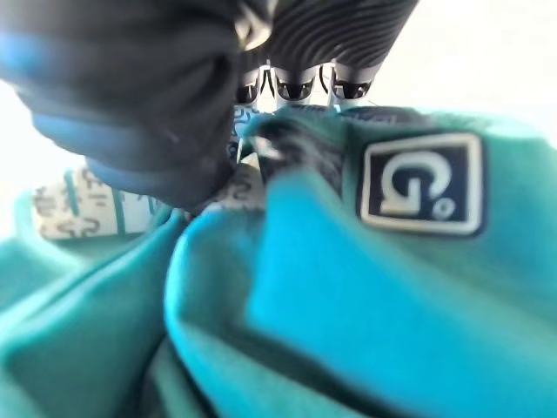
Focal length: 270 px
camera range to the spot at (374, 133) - 3.4 inches.
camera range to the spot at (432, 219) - 3.0 inches.
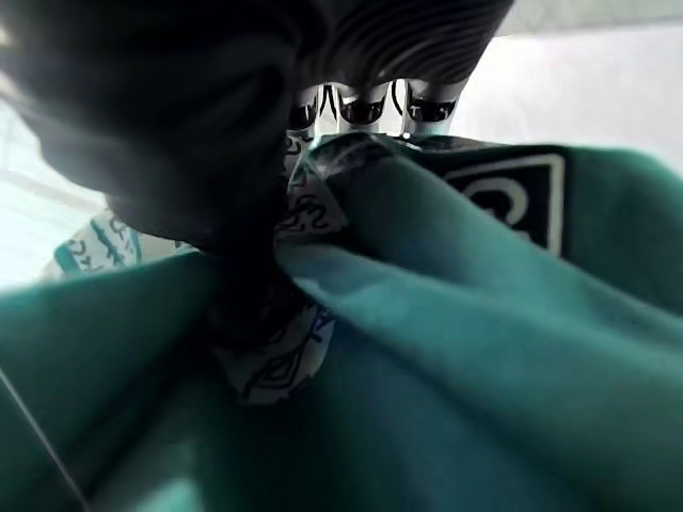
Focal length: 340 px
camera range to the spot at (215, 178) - 2.4 inches.
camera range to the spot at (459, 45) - 3.4 inches.
